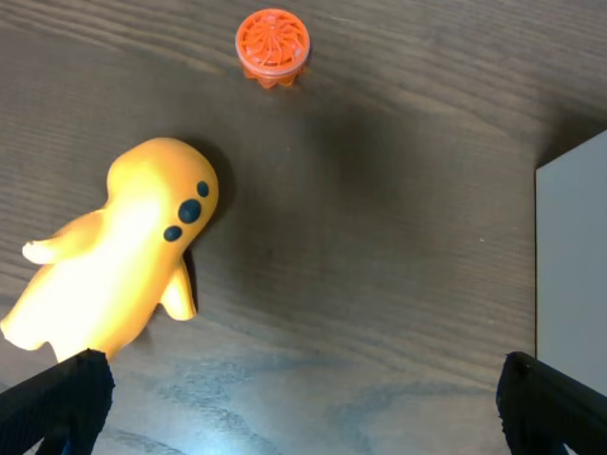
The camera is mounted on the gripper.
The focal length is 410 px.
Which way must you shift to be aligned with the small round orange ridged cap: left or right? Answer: left
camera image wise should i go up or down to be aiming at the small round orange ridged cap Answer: up
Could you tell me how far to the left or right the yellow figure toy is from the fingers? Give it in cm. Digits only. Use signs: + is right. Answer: -9.5
